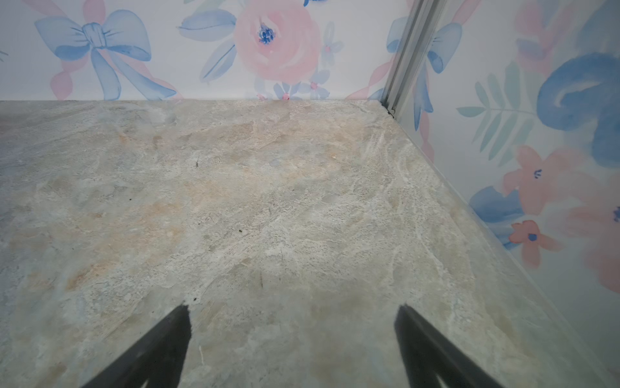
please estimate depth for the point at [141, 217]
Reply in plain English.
Around 21.5 cm.

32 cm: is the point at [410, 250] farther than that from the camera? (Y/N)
N

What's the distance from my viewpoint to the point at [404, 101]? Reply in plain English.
That's 42.5 cm.

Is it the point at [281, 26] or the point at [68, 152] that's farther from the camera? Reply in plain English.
That would be the point at [281, 26].

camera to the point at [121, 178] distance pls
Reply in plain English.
Around 24.6 cm.

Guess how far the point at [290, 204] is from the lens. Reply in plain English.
Approximately 23.6 cm.

